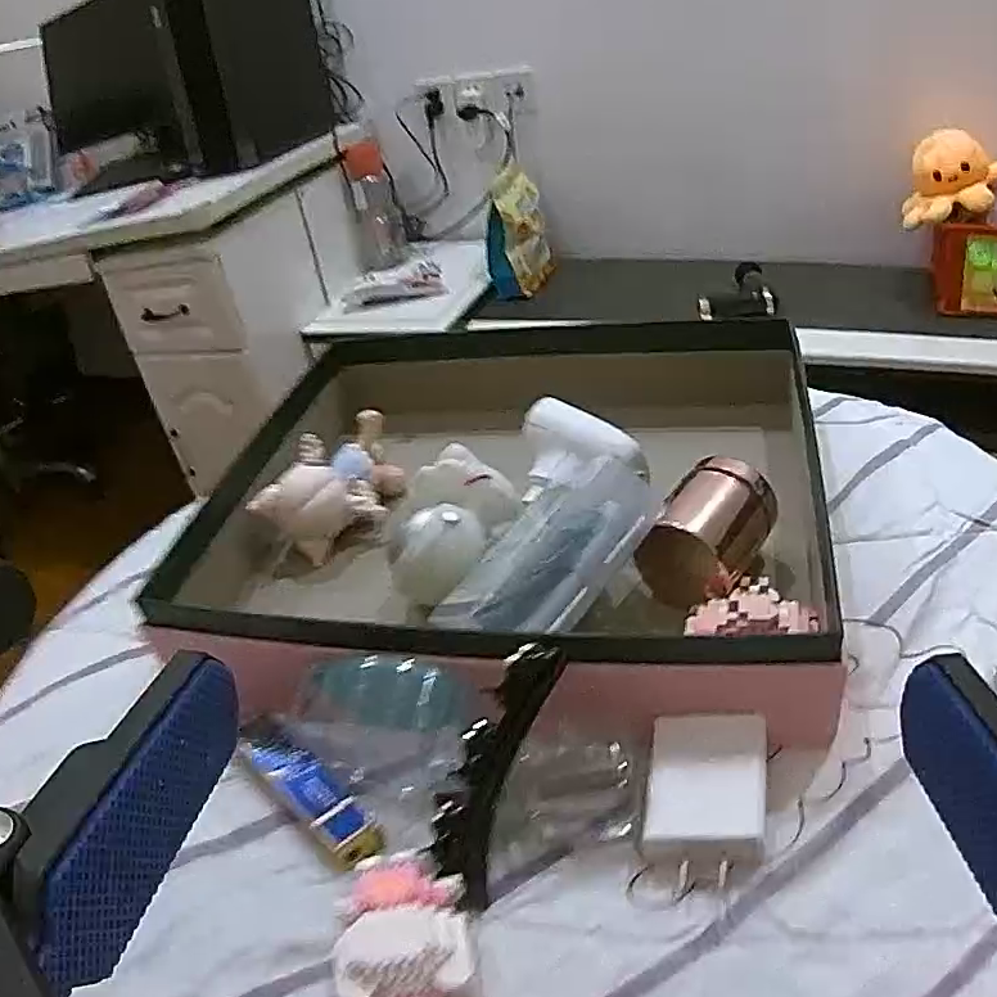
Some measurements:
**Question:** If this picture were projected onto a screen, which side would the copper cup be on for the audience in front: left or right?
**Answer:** Right.

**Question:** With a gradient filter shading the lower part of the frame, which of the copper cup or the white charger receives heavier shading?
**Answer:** The white charger.

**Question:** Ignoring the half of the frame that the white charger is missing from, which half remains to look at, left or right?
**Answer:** Right.

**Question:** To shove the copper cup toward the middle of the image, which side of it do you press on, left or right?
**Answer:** Right.

